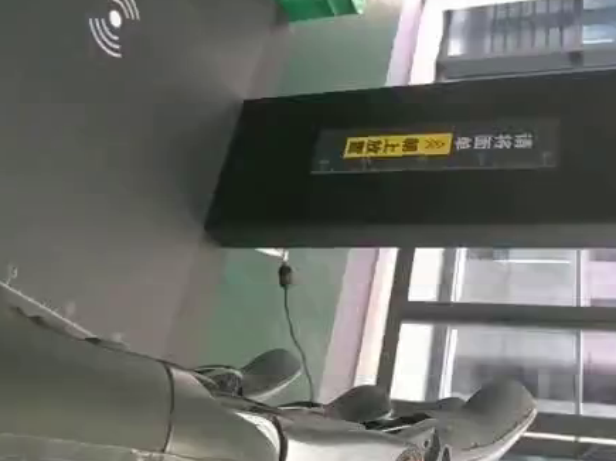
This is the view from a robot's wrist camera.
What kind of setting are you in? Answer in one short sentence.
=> You seem to be indoors, in a room with a green floor and large windows.
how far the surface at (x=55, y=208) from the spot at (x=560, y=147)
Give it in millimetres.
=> 330
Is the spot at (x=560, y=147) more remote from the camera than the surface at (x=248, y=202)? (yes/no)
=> No.
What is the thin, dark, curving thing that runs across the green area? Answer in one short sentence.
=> It looks like a cable.
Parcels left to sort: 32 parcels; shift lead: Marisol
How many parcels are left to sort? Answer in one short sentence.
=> There are 32 parcels left to sort.
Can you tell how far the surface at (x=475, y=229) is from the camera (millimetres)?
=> 412
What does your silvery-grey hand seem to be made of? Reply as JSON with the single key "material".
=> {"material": "metal"}
